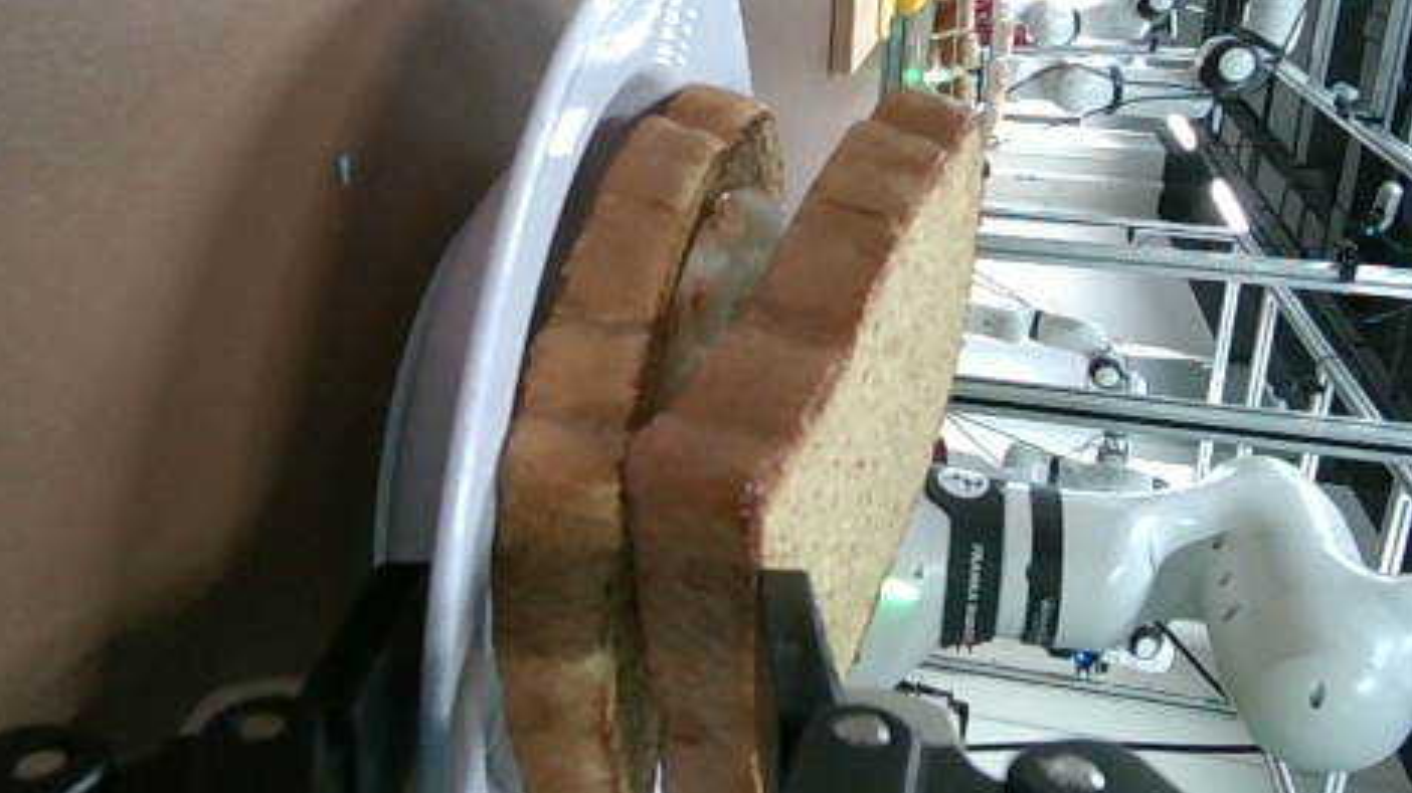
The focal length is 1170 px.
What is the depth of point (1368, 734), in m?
0.696
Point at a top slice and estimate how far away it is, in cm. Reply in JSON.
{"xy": [855, 309], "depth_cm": 18.1}
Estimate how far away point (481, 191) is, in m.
0.225
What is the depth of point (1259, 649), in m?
0.728
